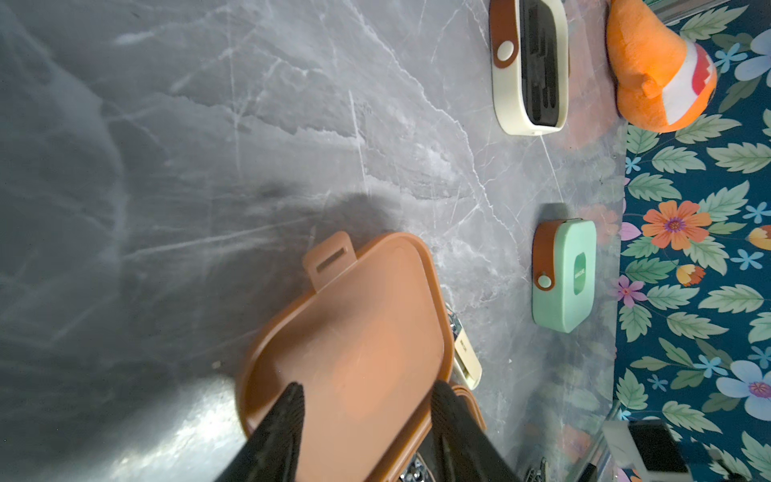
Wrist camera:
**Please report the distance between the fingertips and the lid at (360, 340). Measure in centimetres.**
roughly 3.7 centimetres

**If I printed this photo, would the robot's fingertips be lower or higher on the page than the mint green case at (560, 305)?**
lower

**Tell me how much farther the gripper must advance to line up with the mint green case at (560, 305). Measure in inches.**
roughly 5.8 inches

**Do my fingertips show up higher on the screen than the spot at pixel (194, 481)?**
yes

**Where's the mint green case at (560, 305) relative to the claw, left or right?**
right

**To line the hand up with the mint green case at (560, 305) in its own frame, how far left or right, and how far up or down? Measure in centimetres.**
right by 18.5 centimetres / down by 8.3 centimetres

